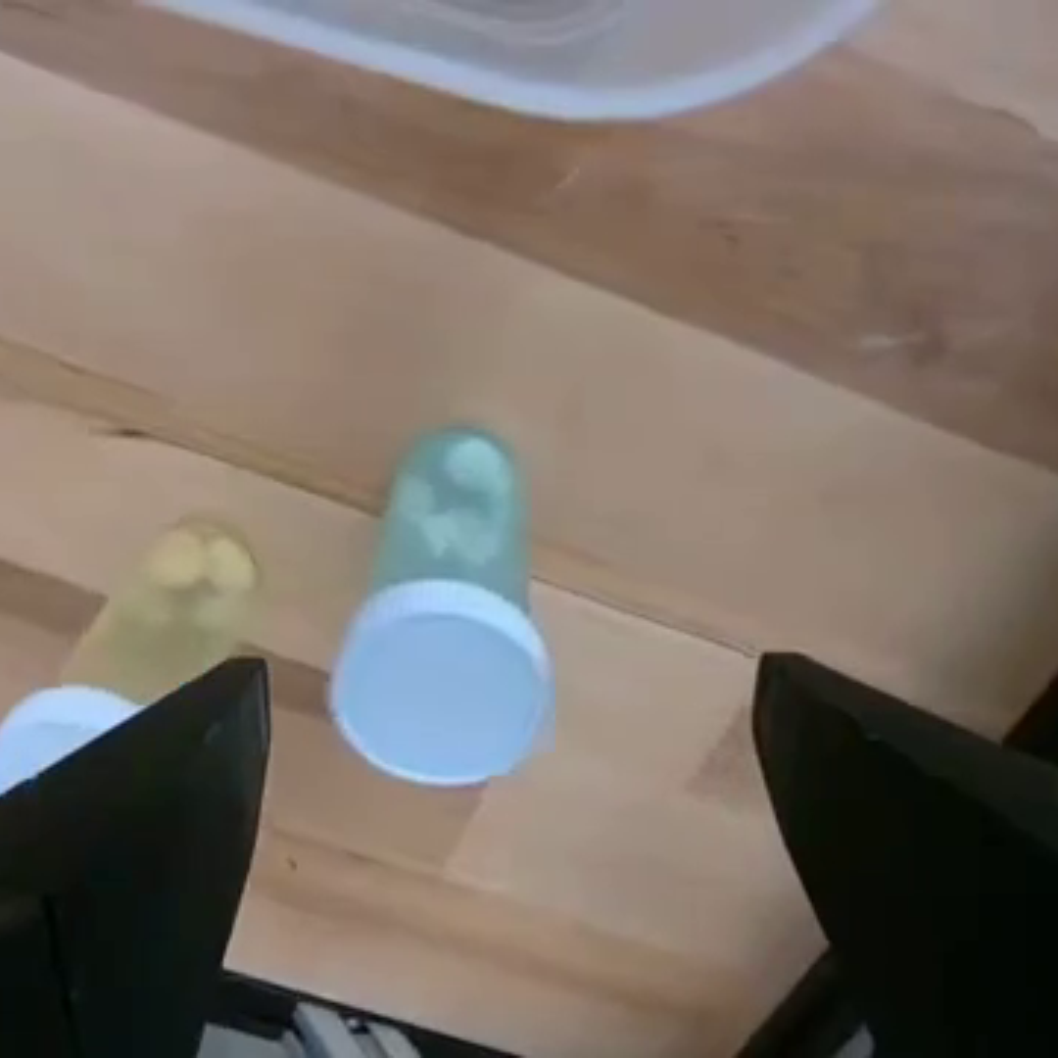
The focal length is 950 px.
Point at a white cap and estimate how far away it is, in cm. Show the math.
Position in the image: (445, 662)
Edges: (333, 681), (551, 681)
Apparent span = 551 - 333 = 218 px
Real span ~ 2.6 cm
Distance from the camera = focal length * real span / apparent span = 950 * 2.6 / 218 = 11.3 cm
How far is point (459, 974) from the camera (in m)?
0.23
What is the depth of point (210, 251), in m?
0.15
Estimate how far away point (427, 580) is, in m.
0.11
